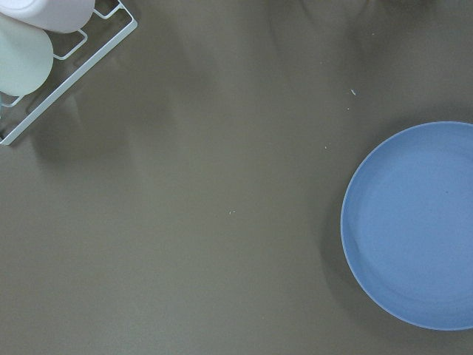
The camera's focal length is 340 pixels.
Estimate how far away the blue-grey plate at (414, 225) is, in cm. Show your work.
Physical size ≈ 21.3 cm
Edge pixels: (406, 129), (406, 322)
Apparent size = 322 - 129 = 193 px
Depth = focal length × physical size / apparent size = 340 × 21.3 / 193 = 37.5 cm
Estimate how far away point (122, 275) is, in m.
0.421
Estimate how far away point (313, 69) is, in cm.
40.7
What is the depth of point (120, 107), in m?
0.423
